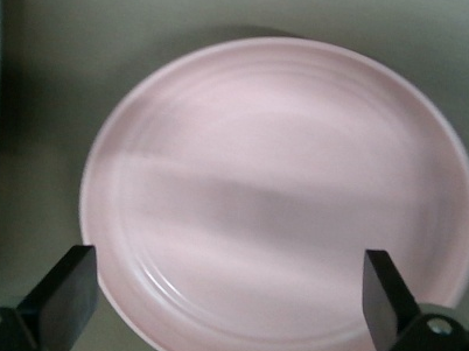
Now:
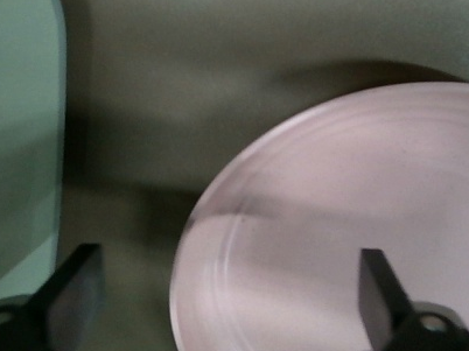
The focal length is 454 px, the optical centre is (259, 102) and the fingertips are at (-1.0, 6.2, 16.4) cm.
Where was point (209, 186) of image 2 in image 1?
[105, 123]
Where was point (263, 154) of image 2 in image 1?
[153, 97]
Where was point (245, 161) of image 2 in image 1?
[137, 102]
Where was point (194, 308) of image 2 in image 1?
[104, 229]
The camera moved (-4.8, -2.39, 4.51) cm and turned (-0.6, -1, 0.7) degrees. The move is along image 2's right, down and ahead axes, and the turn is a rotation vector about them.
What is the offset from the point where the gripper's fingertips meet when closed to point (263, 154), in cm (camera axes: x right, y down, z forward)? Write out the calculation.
In image 1: (153, 97)
Lens distortion: small
With the camera's turn undone = (153, 97) rotated by (0.6, 1, -0.7) degrees = (161, 94)
Shift in x = 161 - 263 = -102 px
Pixels from centre = 161 - 259 = -98 px
Depth = (focal length * move right - pixels from centre * move ahead) / shift = (454 * (-4.8) - (-98) * 4.51) / (-102) = (-2179.2 - (-441.98)) / (-102) = -1737.22 / (-102) = 17.0 cm
Right of the camera = (x - centre x) * depth / focal length = (263 - 259) * 17.0 / 454 = 0.1 cm
Down from the camera = (y - centre y) * depth / focal length = (154 - 102) * 17.0 / 454 = 1.9 cm
Offset = (right, down, depth) - fingertips = (0.1, 1.9, 17.0) - (-1.0, 6.2, 16.4) = (1.1, -4.3, 0.6) cm
Between the fingers? no
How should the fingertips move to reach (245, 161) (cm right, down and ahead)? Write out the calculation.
In image 1: (137, 102)
Lens distortion: small
With the camera's turn undone = (137, 102) rotated by (0.6, 1, -0.7) degrees = (145, 99)
Shift in x = 145 - 245 = -100 px
Pixels from centre = 145 - 259 = -114 px
Depth = (focal length * move right - pixels from centre * move ahead) / shift = (454 * (-4.8) - (-114) * 4.51) / (-100) = (-2179.2 - (-514.14)) / (-100) = -1665.06 / (-100) = 16.7 cm
Right of the camera = (x - centre x) * depth / focal length = (245 - 259) * 16.7 / 454 = -0.5 cm
Down from the camera = (y - centre y) * depth / focal length = (161 - 102) * 16.7 / 454 = 2.2 cm
Offset = (right, down, depth) - fingertips = (-0.5, 2.2, 16.7) - (-1.0, 6.2, 16.4) = (0.5, -4.0, 0.3) cm
Between the fingers? no
